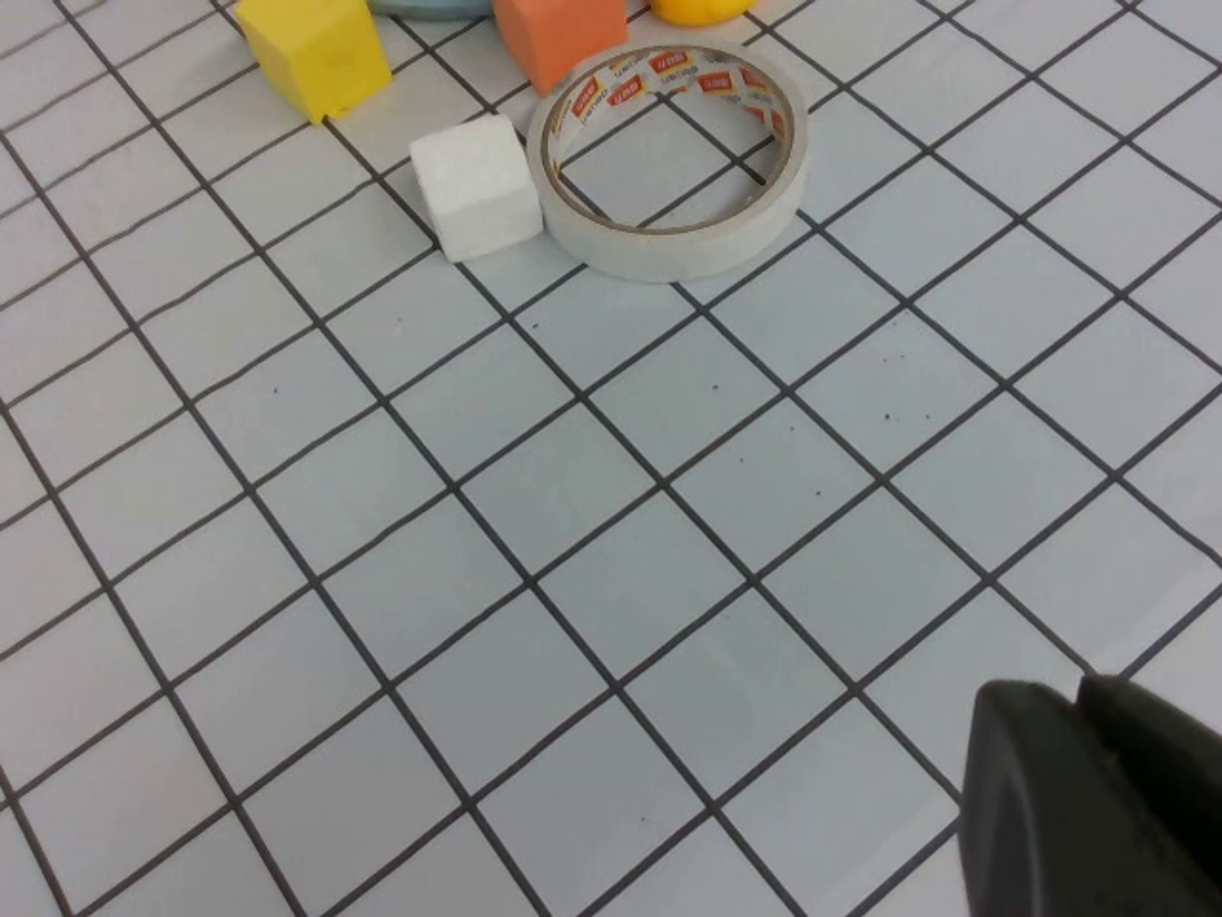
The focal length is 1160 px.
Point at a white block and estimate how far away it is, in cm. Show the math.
Pixel: (472, 170)
Edge pixels: (459, 127), (497, 249)
Apparent size = √((497 - 459)² + (249 - 127)²) = 128 px
Actual size ≈ 4.0 cm
Distance from the camera = focal length · actual size / apparent size = 1160 · 4.0 / 128 = 36.2 cm
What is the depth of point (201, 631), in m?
0.337
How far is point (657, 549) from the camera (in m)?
0.330
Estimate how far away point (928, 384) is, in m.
0.348
